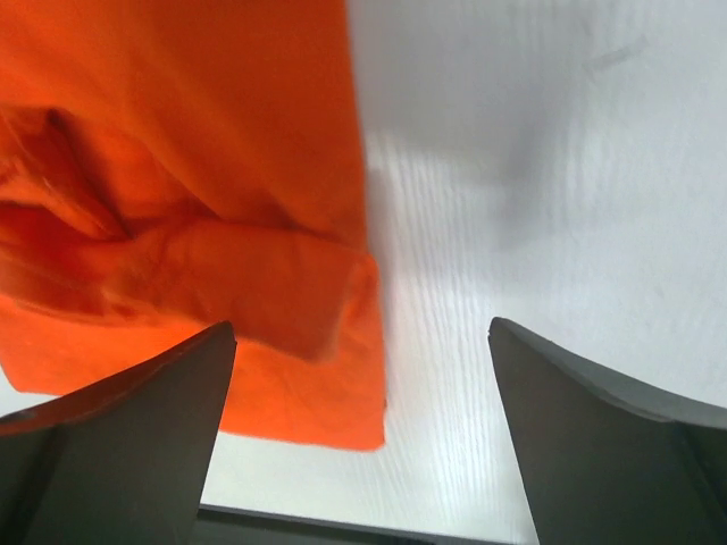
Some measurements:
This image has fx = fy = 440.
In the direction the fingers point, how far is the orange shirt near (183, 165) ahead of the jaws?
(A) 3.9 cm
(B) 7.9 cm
A
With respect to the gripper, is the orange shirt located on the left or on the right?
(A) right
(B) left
B
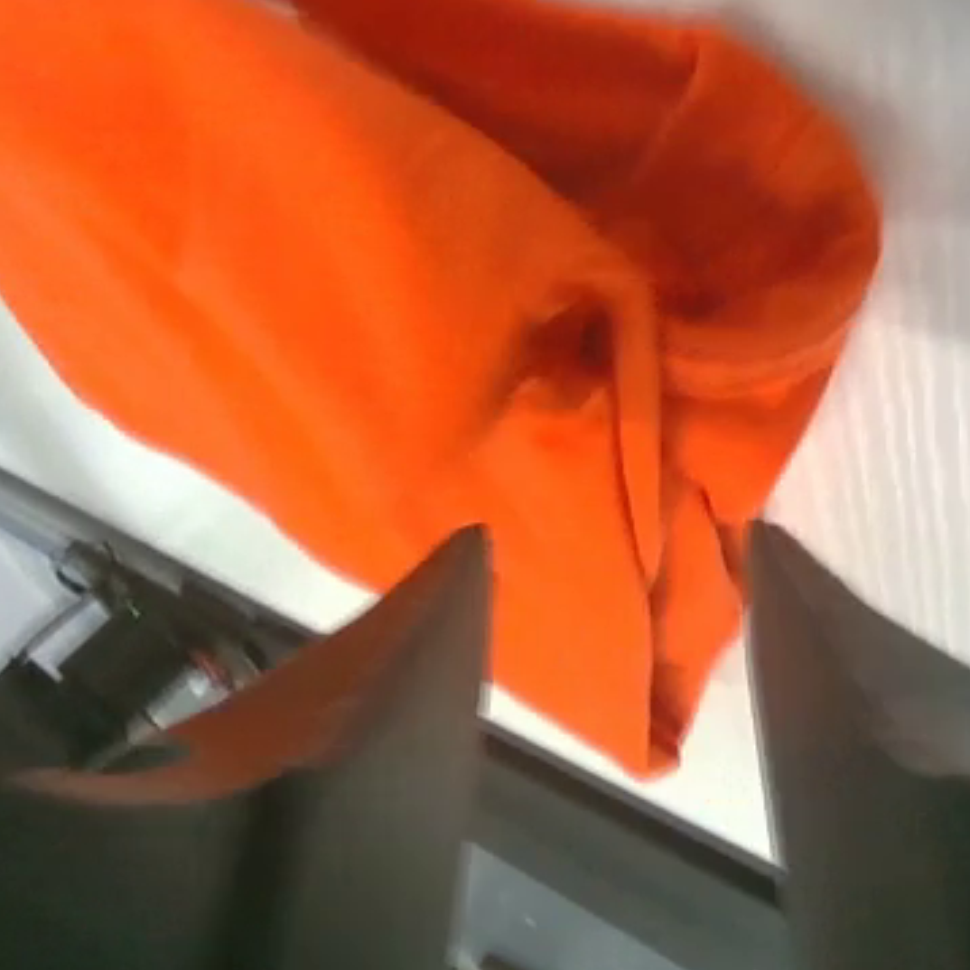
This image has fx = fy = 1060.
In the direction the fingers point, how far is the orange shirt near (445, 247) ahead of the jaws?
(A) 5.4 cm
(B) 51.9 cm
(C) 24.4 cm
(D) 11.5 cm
A
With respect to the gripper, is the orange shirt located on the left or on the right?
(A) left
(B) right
A
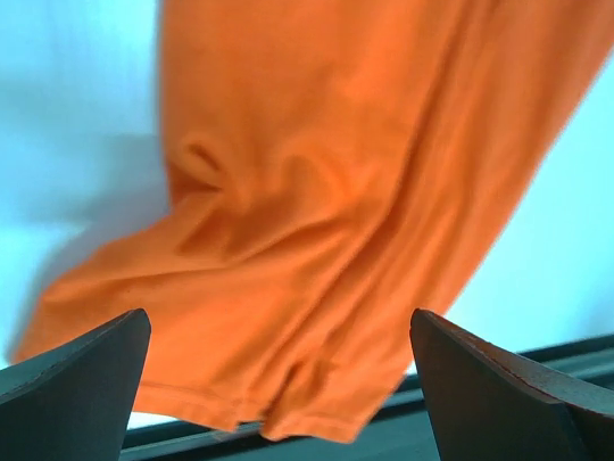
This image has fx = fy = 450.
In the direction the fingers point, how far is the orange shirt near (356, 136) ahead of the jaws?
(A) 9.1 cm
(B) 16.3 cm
A
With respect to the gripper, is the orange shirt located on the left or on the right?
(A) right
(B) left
A
